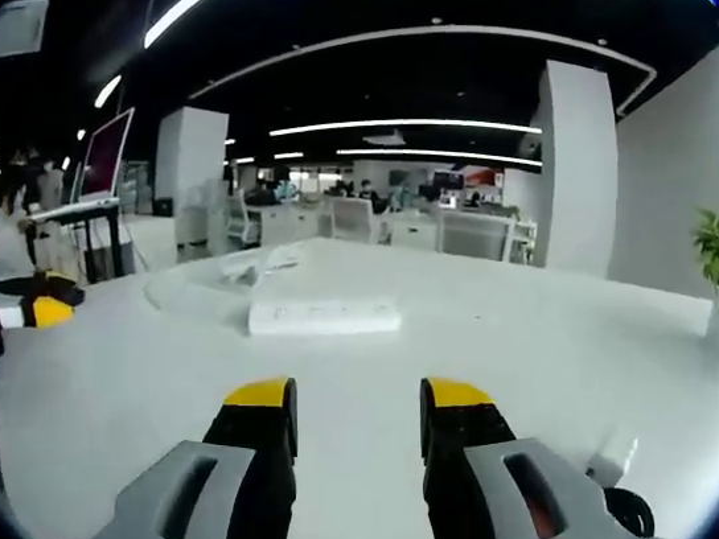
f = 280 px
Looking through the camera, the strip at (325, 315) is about 0.4 m away.
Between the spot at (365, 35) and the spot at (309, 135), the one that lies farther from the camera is the spot at (309, 135).
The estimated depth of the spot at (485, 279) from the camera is 0.7 m.
